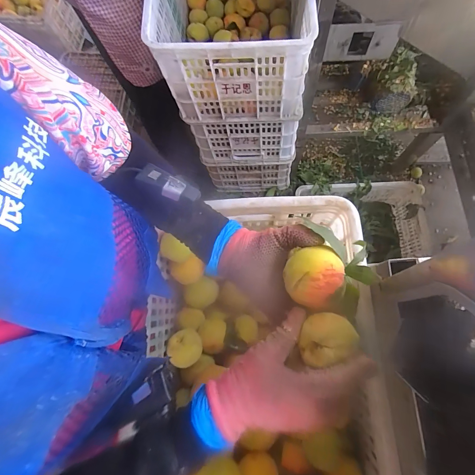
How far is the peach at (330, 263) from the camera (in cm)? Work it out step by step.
Edges: (289, 252), (373, 283)
Actual size: about 10.2 cm
Size in the image = sqrt((373 - 289)^2 + (283 - 252)^2) = 90 px
Focal length: about 300 px
Distance = focal length * actual size / size in the image = 300 * 10.2 / 90 = 34.0 cm
